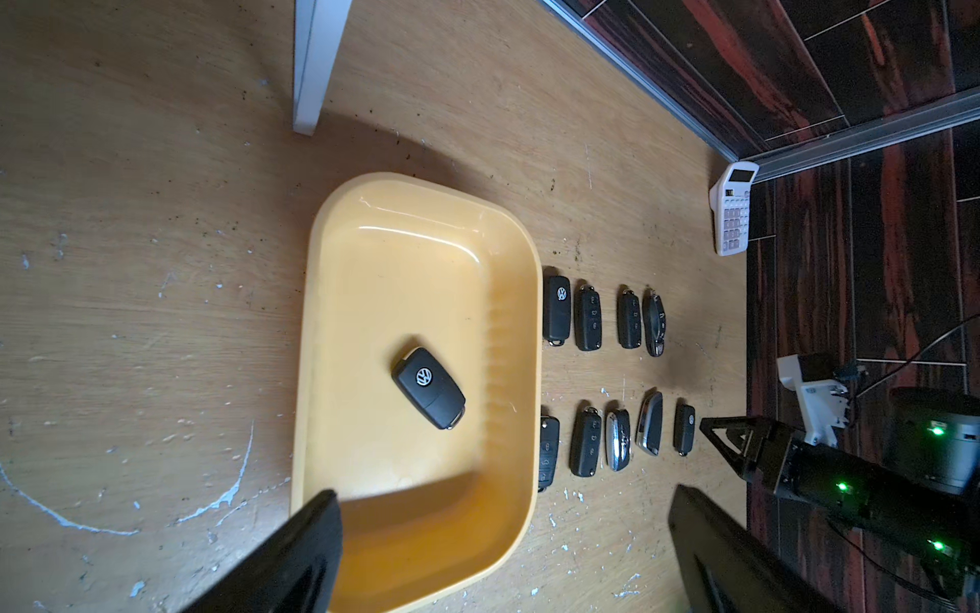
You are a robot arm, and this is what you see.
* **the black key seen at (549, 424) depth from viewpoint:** 35 centimetres
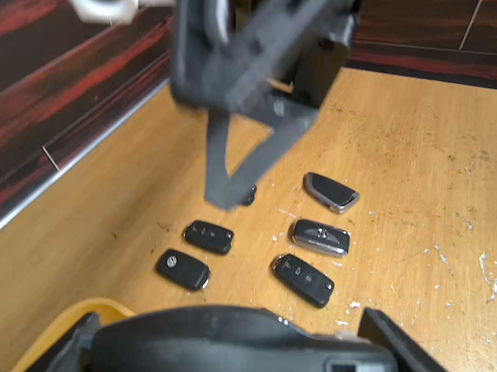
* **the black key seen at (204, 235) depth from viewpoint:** 38 centimetres
